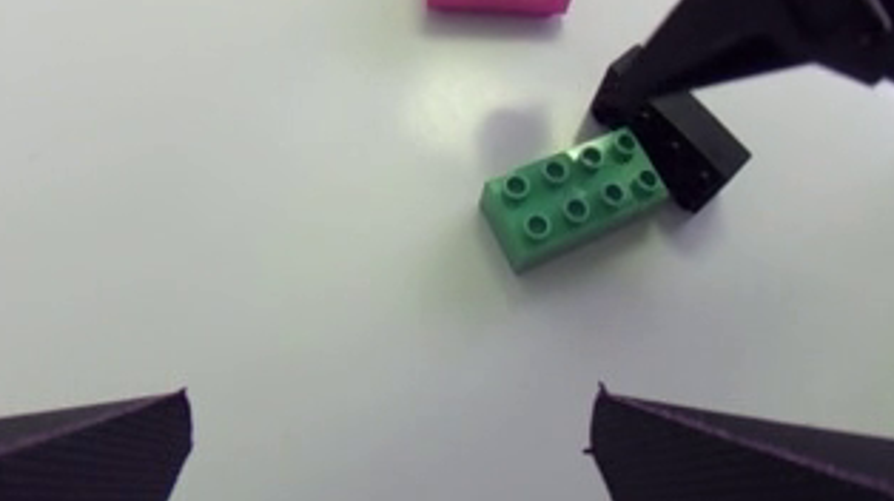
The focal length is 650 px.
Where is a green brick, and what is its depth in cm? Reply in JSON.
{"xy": [565, 200], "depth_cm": 22.0}
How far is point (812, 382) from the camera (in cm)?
21.5
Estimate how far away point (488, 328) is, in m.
0.23
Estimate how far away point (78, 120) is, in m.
0.26
